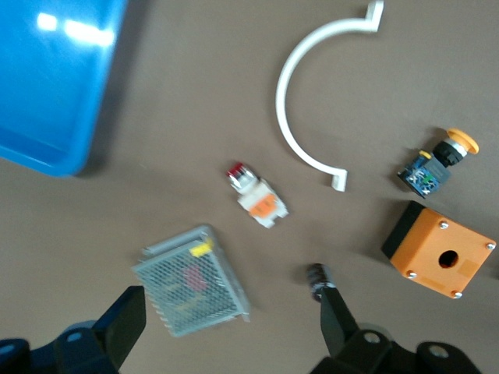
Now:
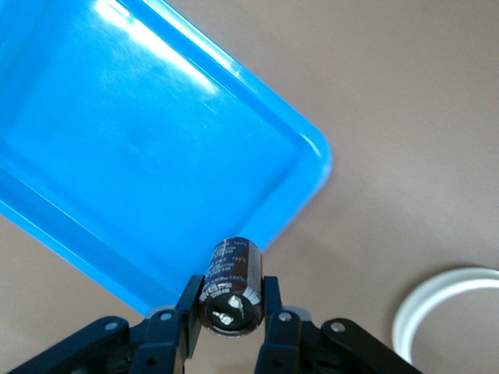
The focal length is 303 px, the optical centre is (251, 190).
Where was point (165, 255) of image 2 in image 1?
[44, 116]
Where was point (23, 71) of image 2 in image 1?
out of view
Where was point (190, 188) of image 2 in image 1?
[38, 39]
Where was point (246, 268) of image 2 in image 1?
moved
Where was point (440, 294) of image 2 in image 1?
[294, 57]
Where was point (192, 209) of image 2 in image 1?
[48, 60]
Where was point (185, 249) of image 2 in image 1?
[59, 103]
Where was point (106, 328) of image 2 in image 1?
on the gripper
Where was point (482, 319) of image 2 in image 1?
[360, 83]
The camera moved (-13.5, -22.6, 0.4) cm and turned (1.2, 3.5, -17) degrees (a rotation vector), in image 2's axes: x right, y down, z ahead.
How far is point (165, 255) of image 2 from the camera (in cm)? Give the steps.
Match in image 1: (44, 116)
Lens distortion: small
With the camera's turn undone = (44, 116) rotated by (-1.2, -3.5, 17) degrees = (49, 58)
Shift in y = 58 - 255 = -197 px
Pixels from centre = 58 - 190 = -132 px
Depth = (focal length * move down - pixels from centre * move ahead) / shift = (303 * (-22.6) - (-132) * 0.4) / (-197) = (-6847.8 - (-52.8)) / (-197) = -6795 / (-197) = 34.5 cm
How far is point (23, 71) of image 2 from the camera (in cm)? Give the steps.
Match in image 1: out of view, so can't triangulate
Estimated depth: about 30.1 cm
